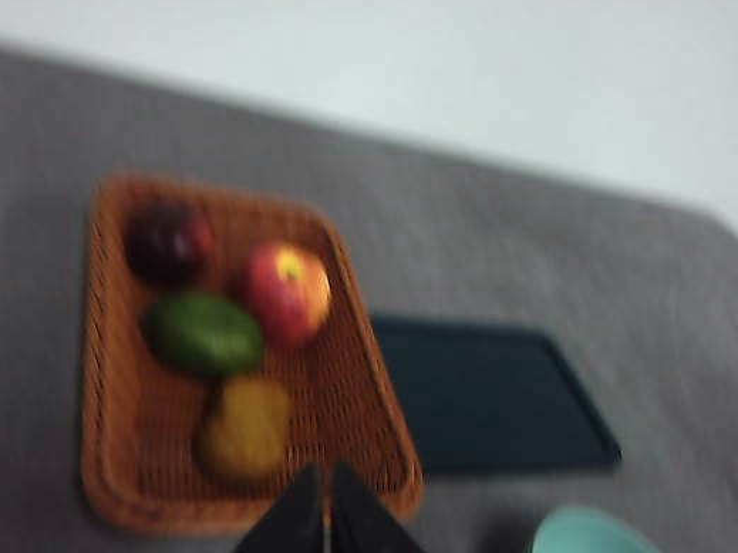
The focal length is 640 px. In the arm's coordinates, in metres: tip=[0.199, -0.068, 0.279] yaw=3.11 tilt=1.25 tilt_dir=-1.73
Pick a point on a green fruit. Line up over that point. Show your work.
Green fruit: pixel (204, 333)
Spot straight below the gripper: below the picture
Gap right in the picture: about -0.018 m
Gap up in the picture: about 0.242 m
Picture right, in the arm's axes = (cos(yaw), sin(yaw)) = (cos(3.11), sin(3.11)) = (-1.000, 0.032)
Picture up, in the arm's axes = (-sin(yaw), cos(yaw)) = (-0.032, -1.000)
Move = gap right * picture right + gap up * picture up = -0.018 * (-1.000, 0.032) + 0.242 * (-0.032, -1.000) = (0.010, -0.243) m
Target = tip + move = (0.199, -0.068) + (0.010, -0.243) = (0.209, -0.311) m
Distance to move = sqrt(0.010^2 + (-0.243)^2) = 0.243 m
Lined up before the move (within 0.02 m)? 0.243 >= 0.02, so no
